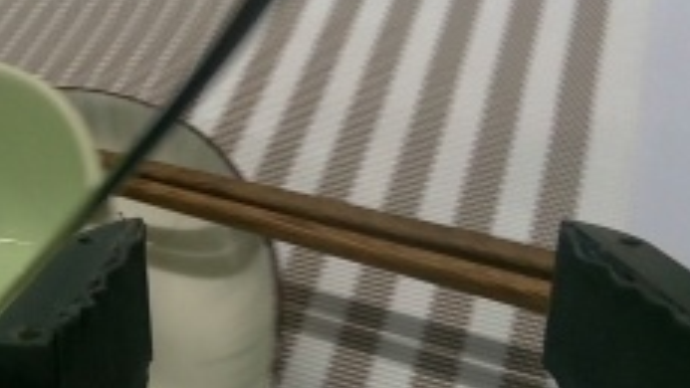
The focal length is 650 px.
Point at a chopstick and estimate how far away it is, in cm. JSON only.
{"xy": [491, 267], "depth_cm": 14.5}
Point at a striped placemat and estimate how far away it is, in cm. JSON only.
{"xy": [425, 94], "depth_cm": 22.9}
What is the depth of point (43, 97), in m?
0.152
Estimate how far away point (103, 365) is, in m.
0.078
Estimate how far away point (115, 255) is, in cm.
8.6
